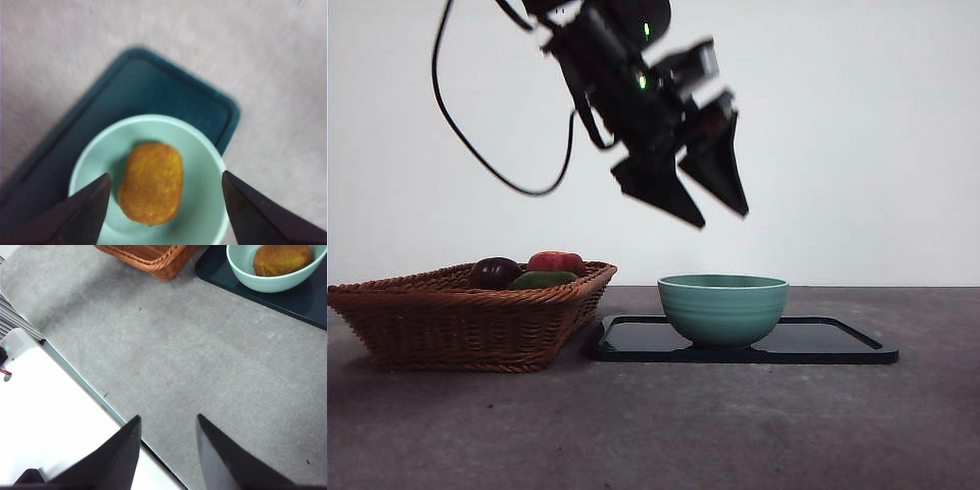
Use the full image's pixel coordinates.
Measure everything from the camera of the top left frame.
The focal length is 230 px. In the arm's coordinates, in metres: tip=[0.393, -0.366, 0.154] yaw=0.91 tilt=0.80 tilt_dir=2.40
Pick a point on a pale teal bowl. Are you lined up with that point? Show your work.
Pale teal bowl: pixel (204, 168)
Where the gripper would land, going straight down: (161, 196)
Offset right in the picture ≈ 0.040 m
Offset up in the picture ≈ 0.026 m
Picture right, in the arm's axes = (cos(yaw), sin(yaw)) = (cos(0.91), sin(0.91)) = (0.614, 0.790)
Picture up, in the arm's axes = (-sin(yaw), cos(yaw)) = (-0.790, 0.614)
Move = offset right * picture right + offset up * picture up = 0.040 * (0.614, 0.790) + 0.026 * (-0.790, 0.614) = (0.004, 0.048) m
Goal = tip + move = (0.393, -0.366) + (0.004, 0.048) = (0.397, -0.318) m
Distance to move = sqrt(0.004^2 + 0.048^2) = 0.048 m
Lined up (within 0.02 m)? 0.048 >= 0.02, so no
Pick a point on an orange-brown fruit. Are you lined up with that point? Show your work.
Orange-brown fruit: pixel (152, 183)
Where the gripper would land, going straight down: (161, 196)
Offset right in the picture ≈ -0.008 m
Offset up in the picture ≈ 0.010 m
Picture right, in the arm's axes = (cos(yaw), sin(yaw)) = (cos(0.91), sin(0.91)) = (0.614, 0.790)
Picture up, in the arm's axes = (-sin(yaw), cos(yaw)) = (-0.790, 0.614)
Move = offset right * picture right + offset up * picture up = -0.008 * (0.614, 0.790) + 0.010 * (-0.790, 0.614) = (-0.013, 0.000) m
Goal = tip + move = (0.393, -0.366) + (-0.013, 0.000) = (0.380, -0.366) m
Distance to move = sqrt((-0.013)^2 + 0.000^2) = 0.013 m
Lined up (within 0.02 m)? 0.013 < 0.02, so yes
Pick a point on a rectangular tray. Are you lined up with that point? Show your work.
Rectangular tray: pixel (143, 86)
Where the gripper would land, going straight down: (161, 196)
Offset right in the picture ≈ -0.021 m
Offset up in the picture ≈ 0.133 m
Picture right, in the arm's axes = (cos(yaw), sin(yaw)) = (cos(0.91), sin(0.91)) = (0.614, 0.790)
Picture up, in the arm's axes = (-sin(yaw), cos(yaw)) = (-0.790, 0.614)
Move = offset right * picture right + offset up * picture up = -0.021 * (0.614, 0.790) + 0.133 * (-0.790, 0.614) = (-0.118, 0.065) m
Goal = tip + move = (0.393, -0.366) + (-0.118, 0.065) = (0.275, -0.301) m
Distance to move = sqrt((-0.118)^2 + 0.065^2) = 0.135 m
Lined up (within 0.02 m)? 0.135 >= 0.02, so no
